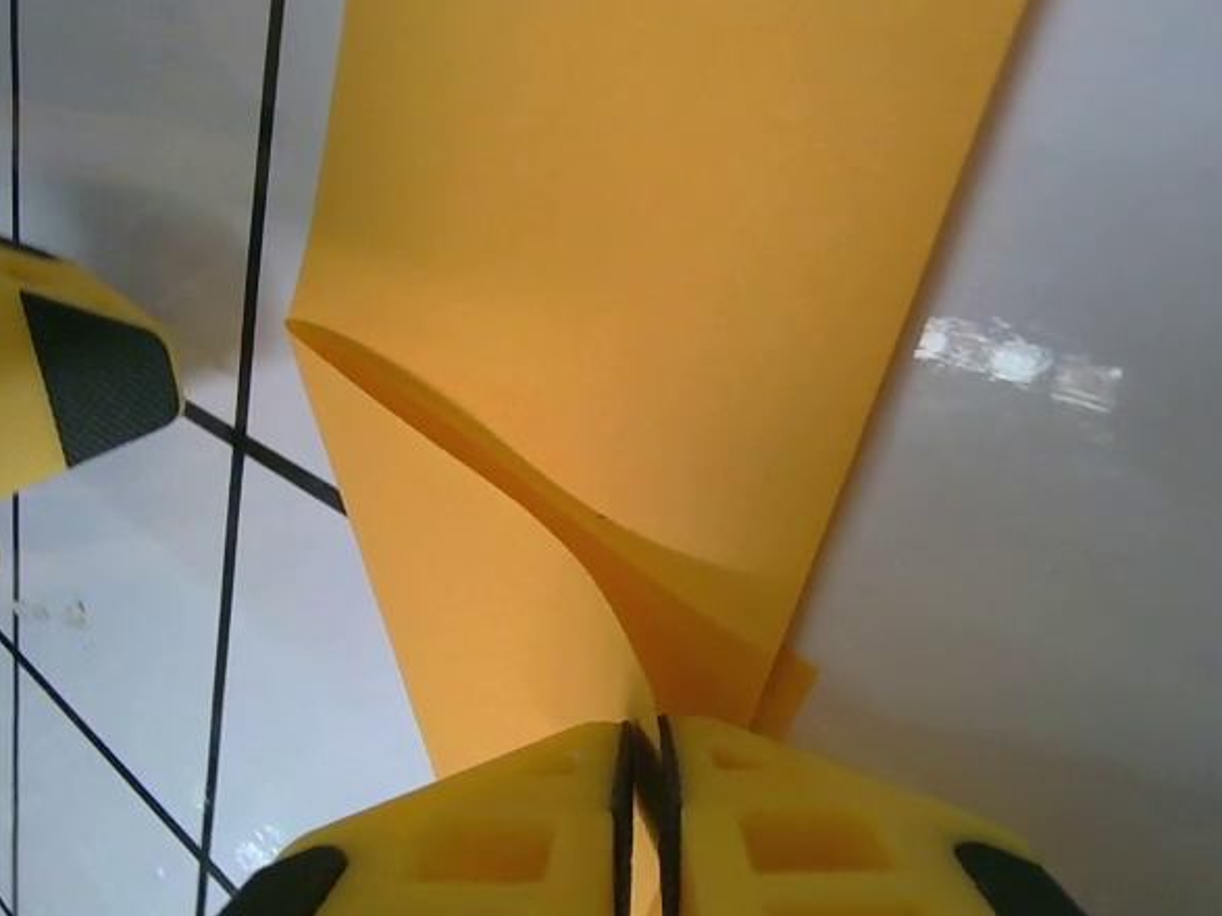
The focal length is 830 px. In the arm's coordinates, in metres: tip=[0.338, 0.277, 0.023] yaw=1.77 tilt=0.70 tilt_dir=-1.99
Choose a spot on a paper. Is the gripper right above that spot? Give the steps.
Paper: at (635, 190)
Going straight down, the gripper lands at: (696, 727)
Offset right in the image: about -0.005 m
Offset up in the image: about 0.065 m
Image right, in the arm's axes = (cos(yaw), sin(yaw)) = (cos(1.77), sin(1.77)) = (-0.198, 0.980)
Image up, in the arm's axes = (-sin(yaw), cos(yaw)) = (-0.980, -0.198)
Move = offset right * image right + offset up * image up = -0.005 * (-0.198, 0.980) + 0.065 * (-0.980, -0.198) = (-0.063, -0.018) m
New position = tip + move = (0.338, 0.277) + (-0.063, -0.018) = (0.275, 0.259) m
Length of the move = sqrt((-0.063)^2 + (-0.018)^2) = 0.066 m
Lined up (within 0.02 m)? 0.066 >= 0.02, so no
